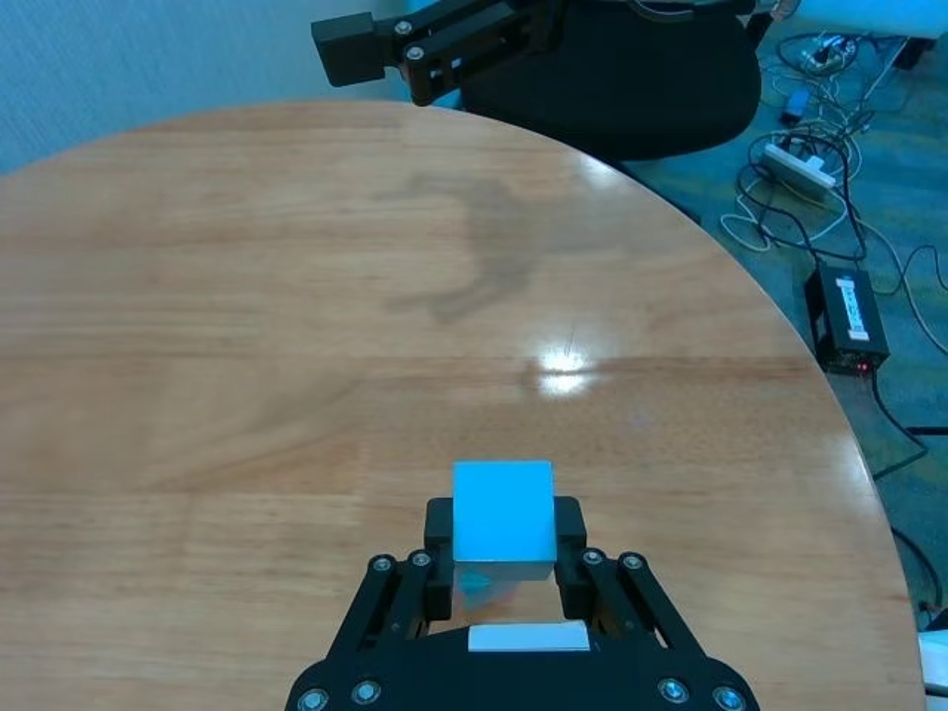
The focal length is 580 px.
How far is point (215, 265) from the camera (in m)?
0.35
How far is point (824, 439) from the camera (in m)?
0.28
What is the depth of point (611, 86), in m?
0.96
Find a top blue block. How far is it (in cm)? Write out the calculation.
Location: (505, 525)
Edge pixels: (505, 462), (505, 562)
Apparent size = 562 − 462 = 100 px
Real size ≈ 2.9 cm
Distance = focal length × real size / apparent size = 580 × 2.9 / 100 = 16.8 cm
